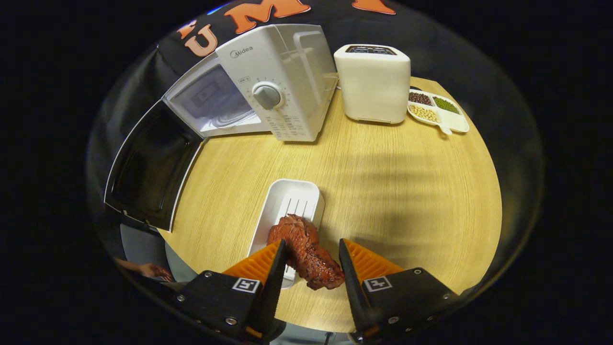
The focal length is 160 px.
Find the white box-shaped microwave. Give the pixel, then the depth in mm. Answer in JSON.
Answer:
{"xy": [258, 86], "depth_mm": 167}

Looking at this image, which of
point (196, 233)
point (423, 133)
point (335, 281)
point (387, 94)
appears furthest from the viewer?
point (196, 233)

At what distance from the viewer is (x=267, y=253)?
0.371ft

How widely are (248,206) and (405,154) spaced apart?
0.30m

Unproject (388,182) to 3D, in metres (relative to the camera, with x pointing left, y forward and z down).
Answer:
(-0.120, 0.223, 0.007)

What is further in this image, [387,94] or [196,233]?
[196,233]

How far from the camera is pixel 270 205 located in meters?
0.21

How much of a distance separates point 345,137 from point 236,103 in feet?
1.19

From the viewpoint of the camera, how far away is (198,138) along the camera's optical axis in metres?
0.39

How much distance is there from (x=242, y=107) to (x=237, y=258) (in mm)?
429

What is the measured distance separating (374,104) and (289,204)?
244 millimetres

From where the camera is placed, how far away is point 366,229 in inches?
8.00

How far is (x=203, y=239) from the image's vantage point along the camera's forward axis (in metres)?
0.26

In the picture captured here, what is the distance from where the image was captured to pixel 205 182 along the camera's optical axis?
1.099ft

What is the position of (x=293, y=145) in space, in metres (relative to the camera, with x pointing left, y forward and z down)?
(0.035, 0.302, -0.075)

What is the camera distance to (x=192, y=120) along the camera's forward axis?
1.106 ft

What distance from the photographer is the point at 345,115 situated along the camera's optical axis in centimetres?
30.5

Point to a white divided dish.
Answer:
[438, 112]

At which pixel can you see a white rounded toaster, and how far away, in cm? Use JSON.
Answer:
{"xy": [373, 88], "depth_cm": 20.3}

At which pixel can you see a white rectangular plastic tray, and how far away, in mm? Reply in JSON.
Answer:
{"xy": [292, 201], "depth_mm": 237}

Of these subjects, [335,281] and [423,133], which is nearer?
[335,281]
